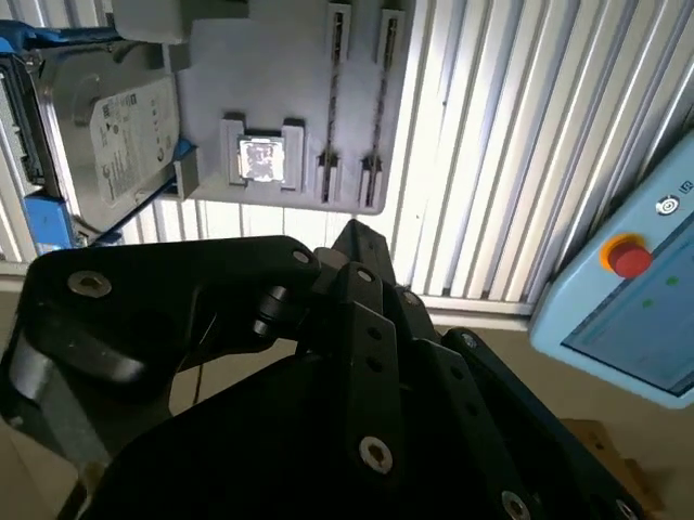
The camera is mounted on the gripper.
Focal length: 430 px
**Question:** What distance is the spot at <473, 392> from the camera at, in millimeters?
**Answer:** 87mm

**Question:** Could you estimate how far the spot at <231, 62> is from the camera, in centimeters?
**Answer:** 31.5cm

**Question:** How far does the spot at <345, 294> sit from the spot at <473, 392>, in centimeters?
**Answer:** 3.7cm

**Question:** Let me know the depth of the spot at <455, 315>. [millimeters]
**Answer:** 440mm

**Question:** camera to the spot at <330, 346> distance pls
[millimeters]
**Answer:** 89mm

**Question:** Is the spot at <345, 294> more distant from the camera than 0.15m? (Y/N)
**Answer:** N

